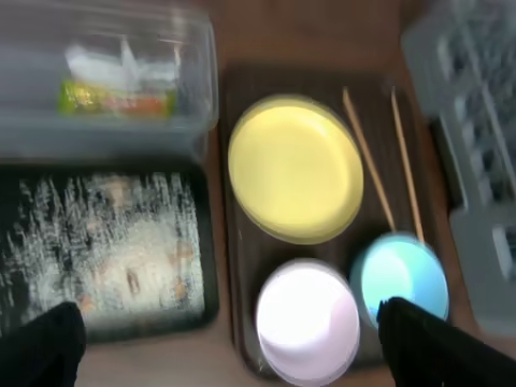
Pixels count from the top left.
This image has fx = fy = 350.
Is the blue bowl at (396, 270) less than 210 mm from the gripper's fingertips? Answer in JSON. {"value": false}
